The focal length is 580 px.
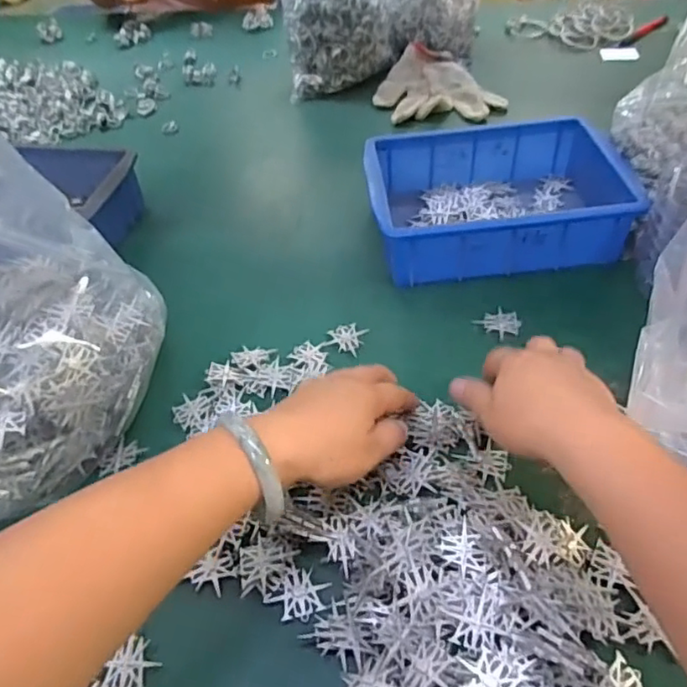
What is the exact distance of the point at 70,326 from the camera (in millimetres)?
431

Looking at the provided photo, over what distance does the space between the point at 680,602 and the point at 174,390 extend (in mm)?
393

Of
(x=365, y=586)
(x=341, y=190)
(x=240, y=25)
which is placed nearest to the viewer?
(x=365, y=586)

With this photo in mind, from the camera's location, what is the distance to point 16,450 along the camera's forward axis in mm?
384

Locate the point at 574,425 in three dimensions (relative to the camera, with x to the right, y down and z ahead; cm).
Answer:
(12.7, 4.5, 32.1)

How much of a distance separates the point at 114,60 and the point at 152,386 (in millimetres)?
722

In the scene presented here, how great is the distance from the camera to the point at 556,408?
0.332m

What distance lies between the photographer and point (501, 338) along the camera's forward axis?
515 millimetres

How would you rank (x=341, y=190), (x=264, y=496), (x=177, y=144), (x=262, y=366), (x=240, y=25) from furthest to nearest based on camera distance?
1. (x=240, y=25)
2. (x=177, y=144)
3. (x=341, y=190)
4. (x=262, y=366)
5. (x=264, y=496)

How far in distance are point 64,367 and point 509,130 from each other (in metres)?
0.499

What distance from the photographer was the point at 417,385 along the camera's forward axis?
0.490 meters

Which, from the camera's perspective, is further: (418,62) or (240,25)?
(240,25)

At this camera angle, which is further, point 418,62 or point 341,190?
point 418,62

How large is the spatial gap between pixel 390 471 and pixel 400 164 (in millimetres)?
364

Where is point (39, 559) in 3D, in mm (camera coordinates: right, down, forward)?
(-127, 90, 246)

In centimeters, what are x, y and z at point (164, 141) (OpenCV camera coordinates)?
(-24.5, -27.8, 80.3)

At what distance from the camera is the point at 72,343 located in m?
0.407

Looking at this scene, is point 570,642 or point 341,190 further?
point 341,190

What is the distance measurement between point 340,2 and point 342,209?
1.052 feet

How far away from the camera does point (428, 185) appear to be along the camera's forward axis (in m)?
0.661

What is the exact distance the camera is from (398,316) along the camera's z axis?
54.6cm

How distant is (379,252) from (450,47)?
1.537 ft

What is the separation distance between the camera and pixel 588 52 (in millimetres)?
889
